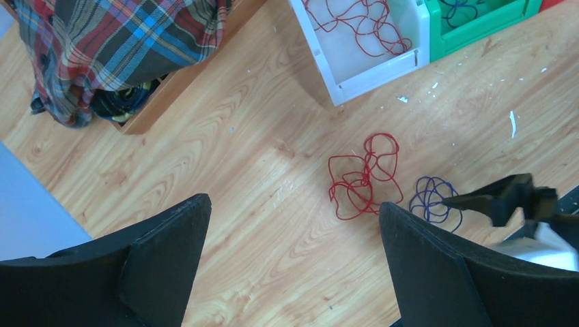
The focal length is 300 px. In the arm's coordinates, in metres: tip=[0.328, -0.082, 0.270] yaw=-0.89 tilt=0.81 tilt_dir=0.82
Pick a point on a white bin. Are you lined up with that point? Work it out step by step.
White bin: at (330, 47)
Going straight down, the gripper lands at: (323, 166)
Gap right in the image ~ 0.006 m
Gap up in the image ~ 0.156 m
Image right, in the arm's axes = (cos(yaw), sin(yaw)) = (cos(-0.89), sin(-0.89)) = (0.629, -0.777)
Image up, in the arm's axes = (-sin(yaw), cos(yaw)) = (0.777, 0.629)
Move = gap right * image right + gap up * image up = 0.006 * (0.629, -0.777) + 0.156 * (0.777, 0.629) = (0.125, 0.093) m
Target = tip + move = (0.328, -0.082) + (0.125, 0.093) = (0.453, 0.011) m
Distance to move = sqrt(0.125**2 + 0.093**2) = 0.156 m
Lined up (within 0.02 m)? 0.156 >= 0.02, so no
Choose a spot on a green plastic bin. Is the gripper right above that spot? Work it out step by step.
Green plastic bin: at (455, 32)
Going straight down, the gripper lands at: (323, 166)
Gap right in the image ~ 0.144 m
Gap up in the image ~ 0.157 m
Image right, in the arm's axes = (cos(yaw), sin(yaw)) = (cos(-0.89), sin(-0.89)) = (0.629, -0.777)
Image up, in the arm's axes = (-sin(yaw), cos(yaw)) = (0.777, 0.629)
Move = gap right * image right + gap up * image up = 0.144 * (0.629, -0.777) + 0.157 * (0.777, 0.629) = (0.213, -0.013) m
Target = tip + move = (0.328, -0.082) + (0.213, -0.013) = (0.541, -0.095) m
Distance to move = sqrt(0.213**2 + (-0.013)**2) = 0.213 m
Lined up (within 0.02 m)? 0.213 >= 0.02, so no
